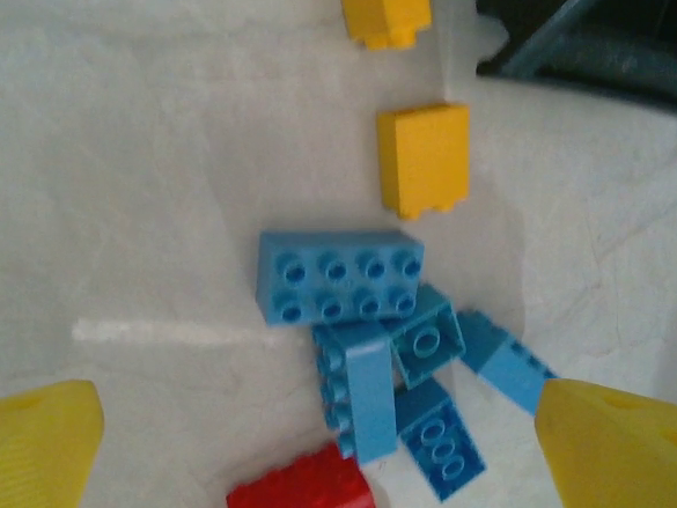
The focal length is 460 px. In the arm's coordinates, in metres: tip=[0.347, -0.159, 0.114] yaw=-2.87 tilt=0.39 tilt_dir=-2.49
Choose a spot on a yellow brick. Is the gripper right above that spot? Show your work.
Yellow brick: at (422, 142)
Where the gripper would land: (229, 253)
Offset right in the image: about 0.072 m
Offset up in the image: about 0.041 m
Image right, in the arm's axes = (cos(yaw), sin(yaw)) = (cos(-2.87), sin(-2.87)) = (-0.963, -0.268)
Image up, in the arm's axes = (-sin(yaw), cos(yaw)) = (0.268, -0.963)
Move = offset right * image right + offset up * image up = 0.072 * (-0.963, -0.268) + 0.041 * (0.268, -0.963) = (-0.058, -0.059) m
New position = tip + move = (0.347, -0.159) + (-0.058, -0.059) = (0.289, -0.218) m
Length of the move = sqrt((-0.058)^2 + (-0.059)^2) = 0.083 m
Lined up (within 0.02 m)? 0.083 >= 0.02, so no
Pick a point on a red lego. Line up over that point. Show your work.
Red lego: at (319, 479)
Where the gripper would land: (229, 253)
Offset right in the image: about 0.032 m
Offset up in the image: about -0.111 m
Image right, in the arm's axes = (cos(yaw), sin(yaw)) = (cos(-2.87), sin(-2.87)) = (-0.963, -0.268)
Image up, in the arm's axes = (-sin(yaw), cos(yaw)) = (0.268, -0.963)
Move = offset right * image right + offset up * image up = 0.032 * (-0.963, -0.268) + (-0.111) * (0.268, -0.963) = (-0.061, 0.098) m
New position = tip + move = (0.347, -0.159) + (-0.061, 0.098) = (0.286, -0.061) m
Length of the move = sqrt((-0.061)^2 + 0.098^2) = 0.115 m
Lined up before moving (within 0.02 m)? 0.115 >= 0.02, so no
